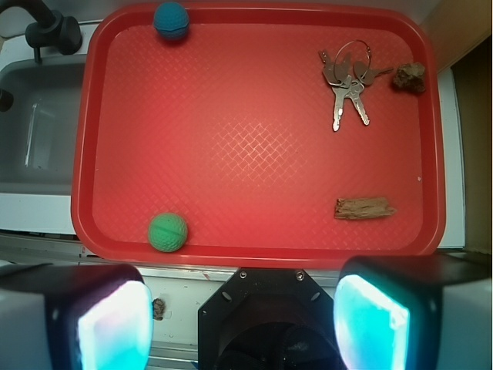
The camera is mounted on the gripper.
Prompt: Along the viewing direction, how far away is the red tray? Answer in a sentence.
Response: Seen from the camera, the red tray lies at a depth of 27.4 centimeters.

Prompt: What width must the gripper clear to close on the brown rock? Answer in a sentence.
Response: The estimated width of the brown rock is 3.4 centimeters.

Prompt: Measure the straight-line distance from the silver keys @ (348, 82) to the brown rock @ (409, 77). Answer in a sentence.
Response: The brown rock lies at a distance from the silver keys of about 6.5 centimeters.

